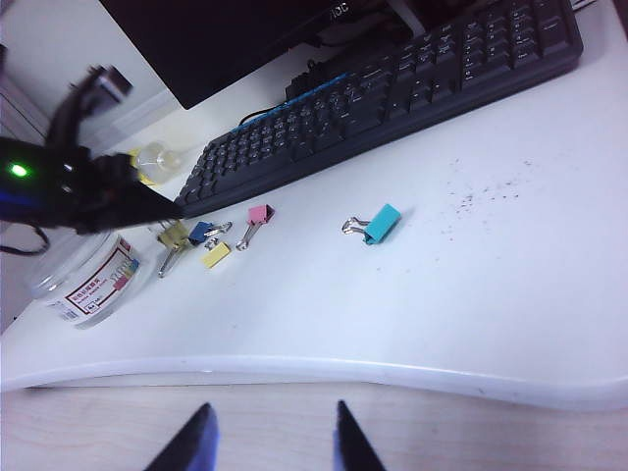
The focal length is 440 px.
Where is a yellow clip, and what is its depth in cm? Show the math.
Location: (221, 250)
Opposite edges: (204, 264), (227, 245)
Apparent size = √((227 - 204)² + (264 - 245)²) = 30 px
Actual size ≈ 2.6 cm
Distance = focal length · actual size / apparent size = 440 · 2.6 / 30 = 38.1 cm
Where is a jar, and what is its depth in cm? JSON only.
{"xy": [85, 274], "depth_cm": 43.0}
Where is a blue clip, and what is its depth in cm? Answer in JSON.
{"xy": [376, 230], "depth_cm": 28.4}
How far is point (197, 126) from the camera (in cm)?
76.3
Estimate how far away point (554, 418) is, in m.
0.210
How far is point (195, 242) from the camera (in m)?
0.459
